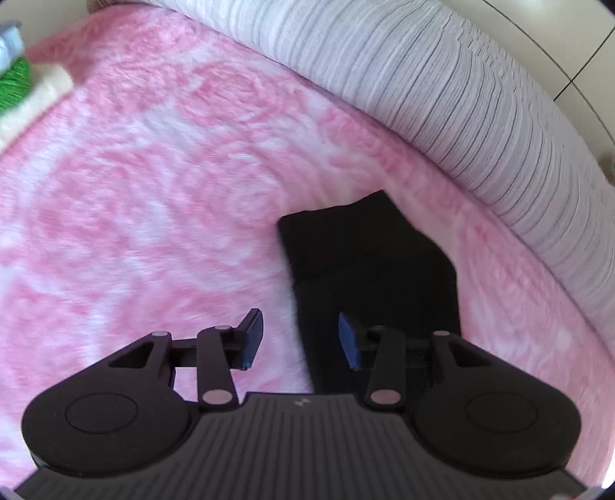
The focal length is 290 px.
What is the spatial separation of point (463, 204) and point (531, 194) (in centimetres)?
8.6

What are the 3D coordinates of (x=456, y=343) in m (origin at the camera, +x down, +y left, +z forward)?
(0.033, -0.052, 0.083)

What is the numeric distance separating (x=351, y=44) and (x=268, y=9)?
0.321ft

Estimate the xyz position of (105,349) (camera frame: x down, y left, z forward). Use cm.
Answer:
(6.3, 11.9, 13.5)

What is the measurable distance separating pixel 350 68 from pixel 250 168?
0.143 m

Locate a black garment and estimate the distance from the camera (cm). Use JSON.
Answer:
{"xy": [369, 269], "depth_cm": 20.4}

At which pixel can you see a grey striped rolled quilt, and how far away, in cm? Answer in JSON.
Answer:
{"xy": [442, 84], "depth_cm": 21.6}

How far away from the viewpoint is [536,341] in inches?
9.53

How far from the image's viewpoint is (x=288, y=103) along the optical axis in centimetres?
26.1

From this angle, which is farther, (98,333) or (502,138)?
(502,138)

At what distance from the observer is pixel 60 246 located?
14.7 centimetres

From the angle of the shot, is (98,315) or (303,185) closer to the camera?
(98,315)

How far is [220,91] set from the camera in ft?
0.802

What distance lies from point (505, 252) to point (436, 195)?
0.376 ft

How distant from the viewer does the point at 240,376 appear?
156mm

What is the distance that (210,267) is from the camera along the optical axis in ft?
0.583

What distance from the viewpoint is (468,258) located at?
9.81 inches

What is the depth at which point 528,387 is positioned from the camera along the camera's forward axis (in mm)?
51

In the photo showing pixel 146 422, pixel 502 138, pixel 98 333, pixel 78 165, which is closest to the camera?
pixel 146 422

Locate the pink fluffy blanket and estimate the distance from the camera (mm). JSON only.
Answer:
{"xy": [173, 173], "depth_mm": 197}
